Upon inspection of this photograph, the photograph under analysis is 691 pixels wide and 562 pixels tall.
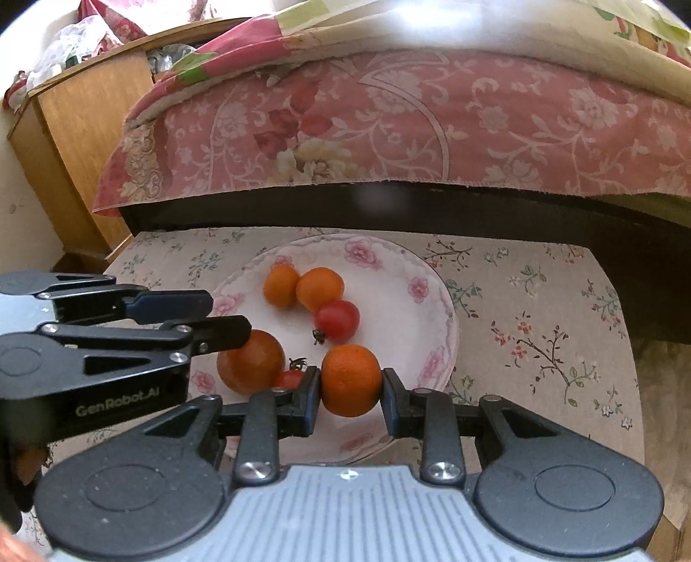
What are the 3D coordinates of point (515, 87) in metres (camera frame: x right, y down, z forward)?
(0.112, -0.143, 0.160)

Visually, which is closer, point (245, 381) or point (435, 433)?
point (435, 433)

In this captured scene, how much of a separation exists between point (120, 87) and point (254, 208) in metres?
0.632

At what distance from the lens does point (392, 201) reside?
0.243 metres

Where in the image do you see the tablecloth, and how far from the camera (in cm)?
(540,311), 18.5 cm

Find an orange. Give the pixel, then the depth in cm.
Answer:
[351, 374], 11.8 cm

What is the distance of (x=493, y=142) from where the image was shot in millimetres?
186

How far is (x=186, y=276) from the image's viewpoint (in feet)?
0.917

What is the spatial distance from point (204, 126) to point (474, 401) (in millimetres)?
321

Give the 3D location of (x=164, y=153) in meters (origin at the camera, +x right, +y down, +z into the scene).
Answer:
(-0.206, -0.163, 0.288)

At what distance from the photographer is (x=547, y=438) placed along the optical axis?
0.061m

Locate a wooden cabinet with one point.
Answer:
[82,129]

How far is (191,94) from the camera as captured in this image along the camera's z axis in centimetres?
23.8

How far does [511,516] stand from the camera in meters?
0.041

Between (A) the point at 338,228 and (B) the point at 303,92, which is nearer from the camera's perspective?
(B) the point at 303,92

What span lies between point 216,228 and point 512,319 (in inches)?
11.56

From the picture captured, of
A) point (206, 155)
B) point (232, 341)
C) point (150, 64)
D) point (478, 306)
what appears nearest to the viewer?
point (232, 341)

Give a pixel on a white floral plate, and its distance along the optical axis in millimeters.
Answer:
(448, 311), 165 millimeters

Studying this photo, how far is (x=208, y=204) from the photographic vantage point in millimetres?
304

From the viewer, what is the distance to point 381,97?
19.9cm

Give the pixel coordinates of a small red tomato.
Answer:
(289, 378)

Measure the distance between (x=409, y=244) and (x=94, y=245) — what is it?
0.782 m
